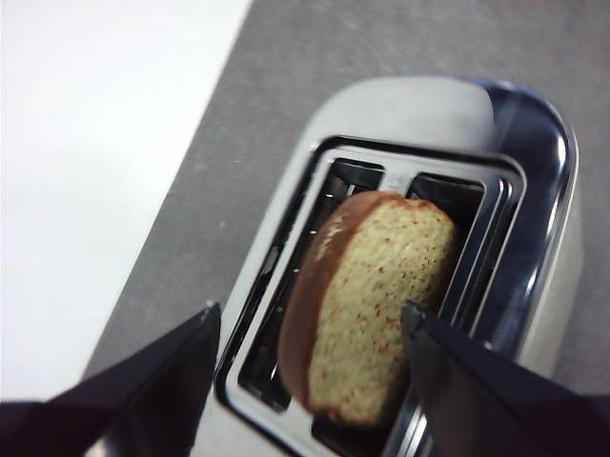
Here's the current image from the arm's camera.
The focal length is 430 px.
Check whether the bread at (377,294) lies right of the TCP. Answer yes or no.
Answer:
Yes
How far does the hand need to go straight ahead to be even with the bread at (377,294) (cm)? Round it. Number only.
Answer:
6
